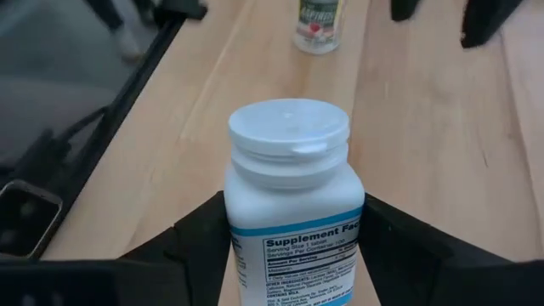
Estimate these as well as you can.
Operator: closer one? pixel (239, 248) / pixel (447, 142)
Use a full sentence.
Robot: In the depth comparison of pixel (239, 248) and pixel (447, 142), the closer one is pixel (239, 248).
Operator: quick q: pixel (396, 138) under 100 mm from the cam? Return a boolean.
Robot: false
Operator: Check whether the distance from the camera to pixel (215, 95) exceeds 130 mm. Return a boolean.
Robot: true
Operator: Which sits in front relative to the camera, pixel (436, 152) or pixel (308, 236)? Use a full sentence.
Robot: Pixel (436, 152) and pixel (308, 236) differ in depth, and the closer of them is pixel (308, 236).
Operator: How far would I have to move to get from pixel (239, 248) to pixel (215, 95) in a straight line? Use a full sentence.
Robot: The distance of pixel (239, 248) from pixel (215, 95) is about 195 mm.
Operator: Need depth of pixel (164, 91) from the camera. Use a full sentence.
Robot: The distance from the camera to pixel (164, 91) comes out to 258 mm.
